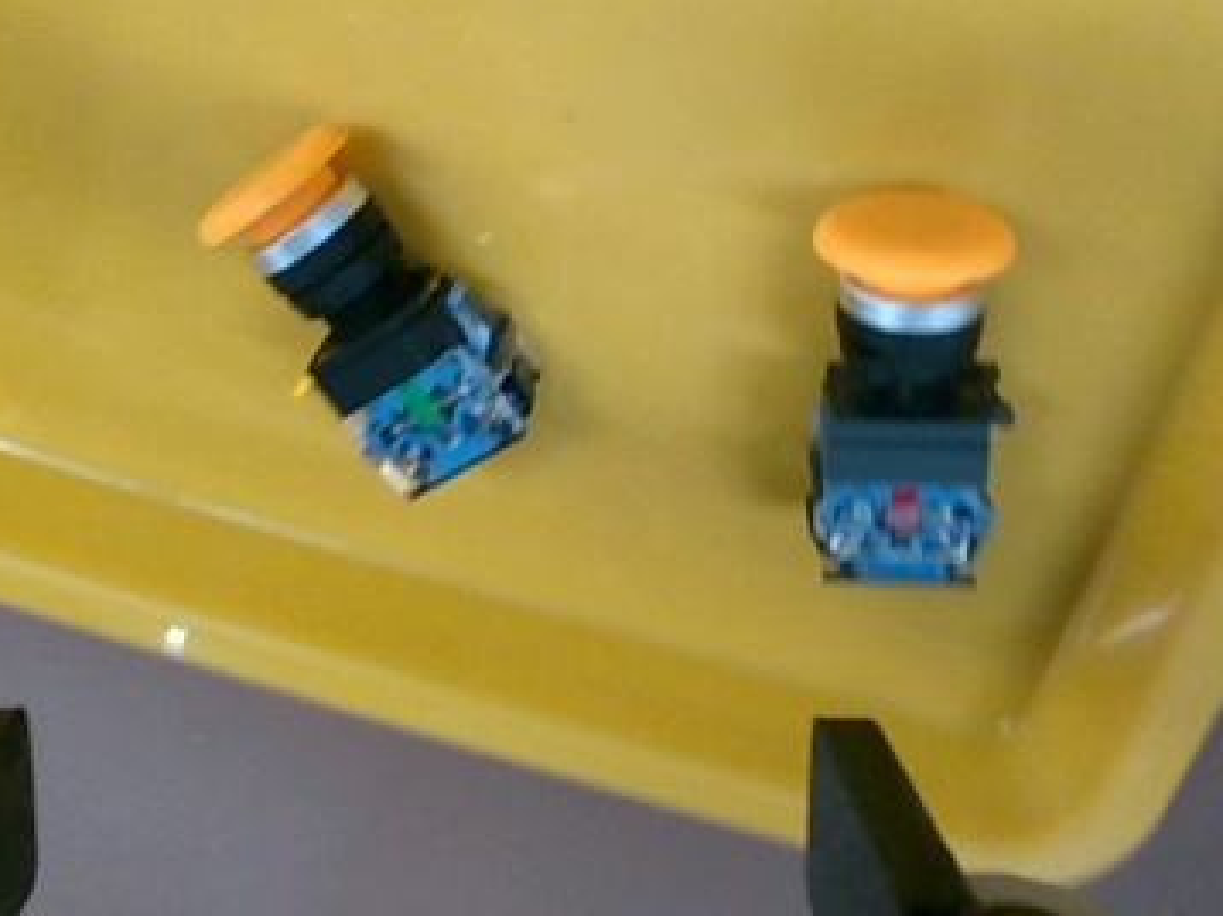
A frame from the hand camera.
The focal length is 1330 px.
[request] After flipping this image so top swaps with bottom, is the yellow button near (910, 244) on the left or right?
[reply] Right.
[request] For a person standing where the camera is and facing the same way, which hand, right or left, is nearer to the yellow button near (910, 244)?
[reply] Right.
